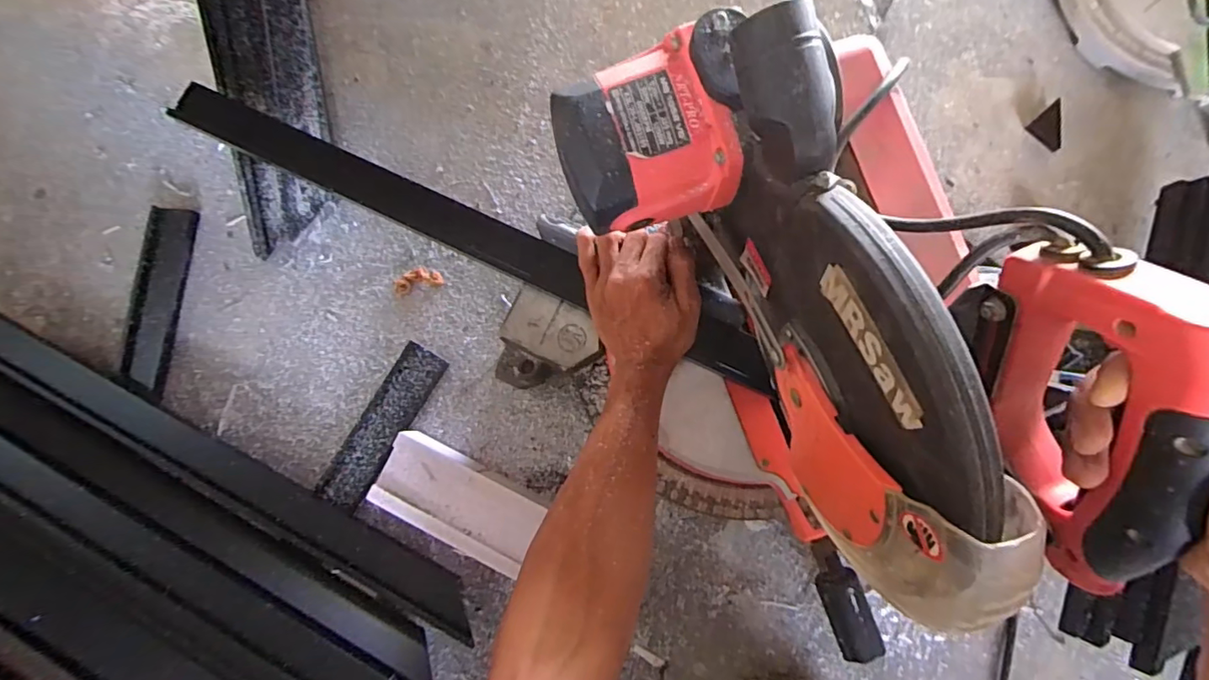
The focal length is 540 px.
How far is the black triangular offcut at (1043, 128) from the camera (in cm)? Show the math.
Edge pixels: (1055, 99), (1055, 152)
Real size ≈ 5.9 cm
Size in pixels = 152 − 99 = 53 px
Depth = focal length × real size / size in pixels = 540 × 5.9 / 53 = 60.1 cm
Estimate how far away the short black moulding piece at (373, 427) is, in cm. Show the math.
Edge pixels: (430, 350), (330, 502)
Real size ≈ 19.8 cm
Size in pixels = √((430 − 330)² + (502 − 350)²) = 182 px
Depth = focal length × real size / size in pixels = 540 × 19.8 / 182 = 58.7 cm
